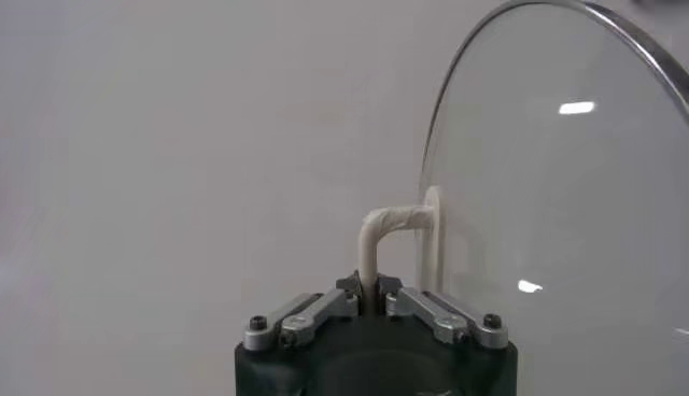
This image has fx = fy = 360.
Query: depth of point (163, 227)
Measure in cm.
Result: Approx. 59.3 cm
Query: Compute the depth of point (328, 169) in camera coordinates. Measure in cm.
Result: Approx. 53.3 cm
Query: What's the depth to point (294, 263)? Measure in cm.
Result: Approx. 54.3 cm
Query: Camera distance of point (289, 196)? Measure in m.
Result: Approx. 0.548 m
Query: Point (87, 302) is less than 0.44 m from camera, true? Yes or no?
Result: No
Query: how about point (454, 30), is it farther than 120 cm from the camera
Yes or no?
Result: No
